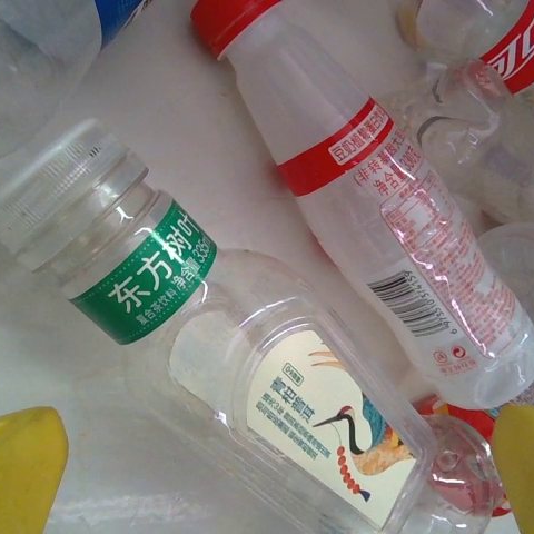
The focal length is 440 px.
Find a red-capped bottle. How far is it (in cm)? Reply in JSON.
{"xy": [394, 223], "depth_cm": 16.0}
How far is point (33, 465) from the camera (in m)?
0.083
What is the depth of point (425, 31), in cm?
21.6
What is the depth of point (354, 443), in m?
0.135
